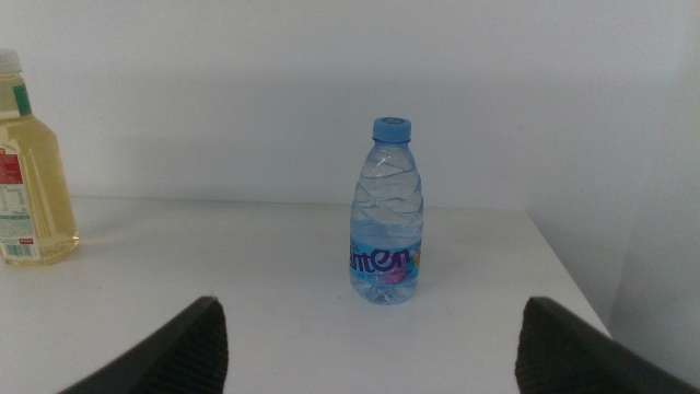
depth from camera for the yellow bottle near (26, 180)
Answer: 47.6 cm
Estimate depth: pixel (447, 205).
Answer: 67.7 cm
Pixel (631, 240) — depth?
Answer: 68.0 cm
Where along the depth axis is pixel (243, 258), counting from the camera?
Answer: 53.0 cm
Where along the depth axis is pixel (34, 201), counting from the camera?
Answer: 48.5 cm
